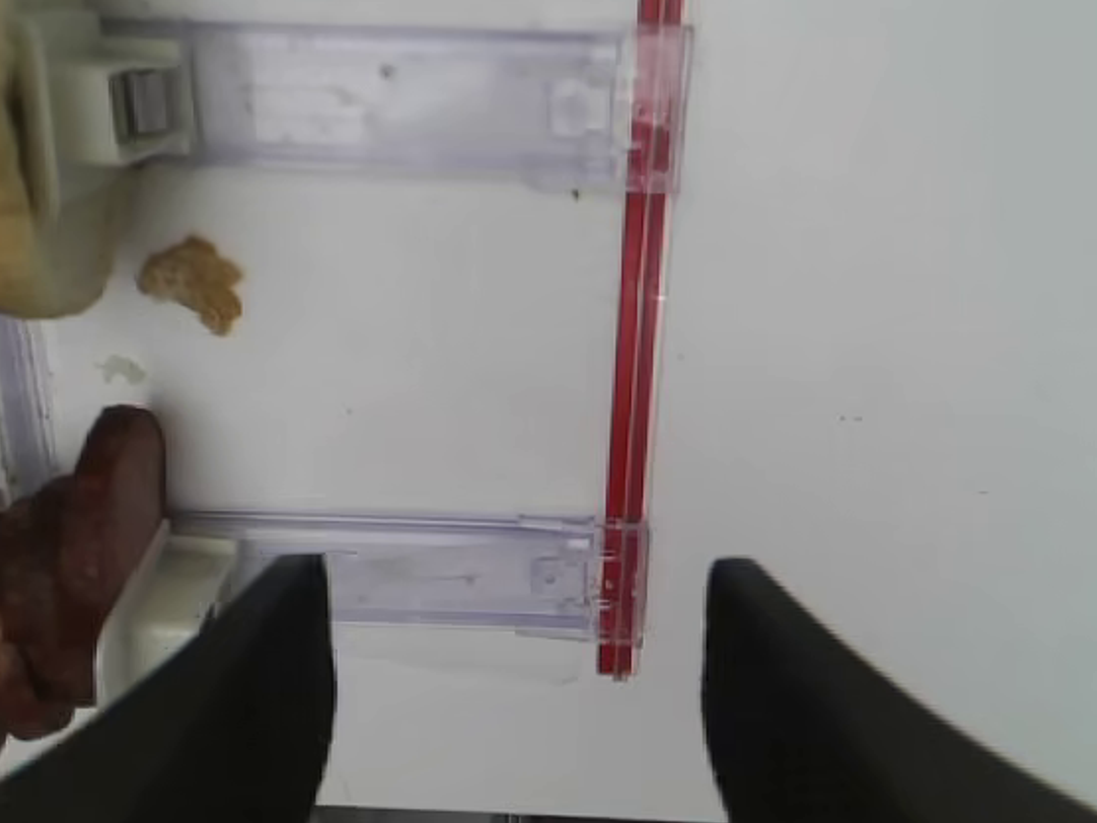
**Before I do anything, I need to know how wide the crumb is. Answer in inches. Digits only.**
1.0

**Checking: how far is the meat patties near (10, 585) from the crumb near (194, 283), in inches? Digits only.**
3.2

